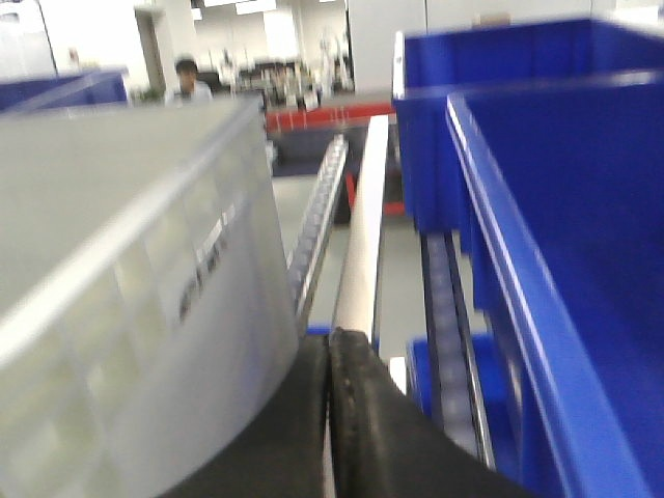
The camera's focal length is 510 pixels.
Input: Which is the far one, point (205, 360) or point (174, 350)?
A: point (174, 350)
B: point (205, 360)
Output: B: point (205, 360)
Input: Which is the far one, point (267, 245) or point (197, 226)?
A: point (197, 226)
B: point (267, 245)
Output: B: point (267, 245)
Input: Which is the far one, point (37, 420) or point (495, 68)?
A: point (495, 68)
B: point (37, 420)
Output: A: point (495, 68)
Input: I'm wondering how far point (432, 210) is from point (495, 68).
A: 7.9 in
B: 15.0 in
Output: B: 15.0 in
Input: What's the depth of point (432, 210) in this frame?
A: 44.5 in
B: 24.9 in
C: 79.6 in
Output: B: 24.9 in
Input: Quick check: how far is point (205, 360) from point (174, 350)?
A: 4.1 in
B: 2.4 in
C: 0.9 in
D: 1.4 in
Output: D: 1.4 in
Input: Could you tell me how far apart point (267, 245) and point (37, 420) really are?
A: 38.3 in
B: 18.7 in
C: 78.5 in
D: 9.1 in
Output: D: 9.1 in
